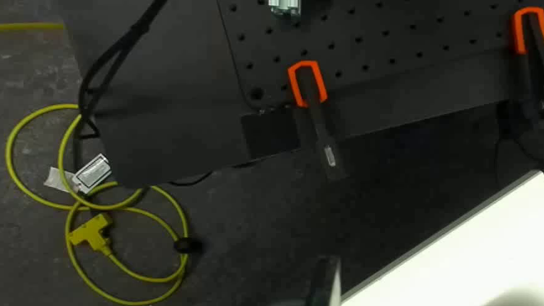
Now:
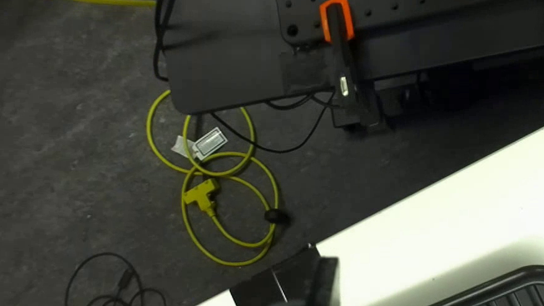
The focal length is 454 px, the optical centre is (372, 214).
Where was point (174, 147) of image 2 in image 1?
[48, 181]
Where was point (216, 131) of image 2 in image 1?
[100, 158]
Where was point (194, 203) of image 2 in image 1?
[84, 243]
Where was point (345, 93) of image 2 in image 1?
[333, 163]
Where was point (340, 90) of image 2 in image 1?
[325, 160]
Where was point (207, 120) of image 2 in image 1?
[87, 147]
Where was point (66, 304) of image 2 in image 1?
out of view
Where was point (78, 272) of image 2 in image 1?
out of view
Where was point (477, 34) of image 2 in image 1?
[445, 91]
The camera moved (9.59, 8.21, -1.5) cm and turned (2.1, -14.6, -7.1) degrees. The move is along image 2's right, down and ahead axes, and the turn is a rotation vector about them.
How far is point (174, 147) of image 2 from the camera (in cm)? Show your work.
In image 1: (48, 181)
Lens distortion: small
Without the rotation = (48, 181) rotated by (-2.1, 14.6, 7.1) degrees = (203, 173)
Shift in x = 203 - 174 = 29 px
Pixels from centre = 203 - 372 = -169 px
Depth = (focal length * move right - pixels from centre * move ahead) / shift = (454 * 9.59 - (-169) * (-1.5)) / 29 = (4353.86 - 253.5) / 29 = 4100.36 / 29 = 141.4 cm
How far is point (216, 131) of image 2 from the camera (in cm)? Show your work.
In image 1: (100, 158)
Lens distortion: small
Without the rotation = (100, 158) rotated by (-2.1, 14.6, 7.1) degrees = (246, 157)
Shift in x = 246 - 216 = 30 px
Pixels from centre = 246 - 372 = -126 px
Depth = (focal length * move right - pixels from centre * move ahead) / shift = (454 * 9.59 - (-126) * (-1.5)) / 30 = (4353.86 - 189) / 30 = 4164.86 / 30 = 138.8 cm
